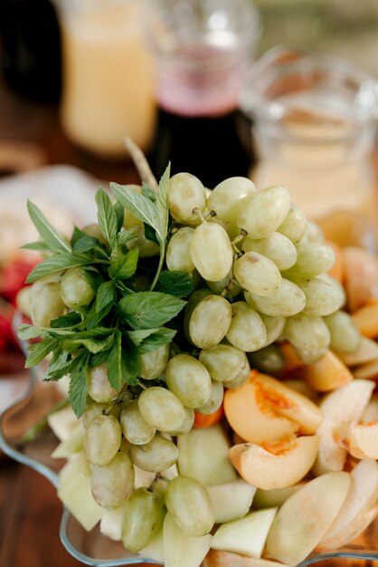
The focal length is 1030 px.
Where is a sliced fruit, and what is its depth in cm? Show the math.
Location: (335, 414)
Opposite edges: (318, 474), (356, 379)
Span in pixels = sqrt((356 - 318)**2 + (474 - 379)**2) = 102 px
Actual span ~ 5.3 cm
Depth = focal length * actual span / span in pixels = 1030 * 5.3 / 102 = 53.5 cm
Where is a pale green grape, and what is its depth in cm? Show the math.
Location: (141, 519)
Opposite edges: (131, 552), (150, 492)
Span in pixels = sqrt((150 - 131)**2 + (552 - 492)**2) = 63 px
Actual span ~ 3.1 cm
Depth = focal length * actual span / span in pixels = 1030 * 3.1 / 63 = 50.7 cm
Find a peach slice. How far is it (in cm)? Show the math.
Location: (269, 410)
Opposite edges: (223, 403), (322, 418)
Span in pixels = sqrt((322 - 223)**2 + (418 - 403)**2) = 100 px
Actual span ~ 5.1 cm
Depth = focal length * actual span / span in pixels = 1030 * 5.1 / 100 = 52.5 cm
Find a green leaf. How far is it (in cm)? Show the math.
Location: (59, 264)
Opposite edges: (26, 279), (91, 254)
Span in pixels = sqrt((91 - 26)**2 + (279 - 254)**2) = 70 px
Actual span ~ 3.4 cm
Depth = focal length * actual span / span in pixels = 1030 * 3.4 / 70 = 50.0 cm
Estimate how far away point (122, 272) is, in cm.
49.1
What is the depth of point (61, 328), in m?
0.489
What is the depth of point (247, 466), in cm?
50.3
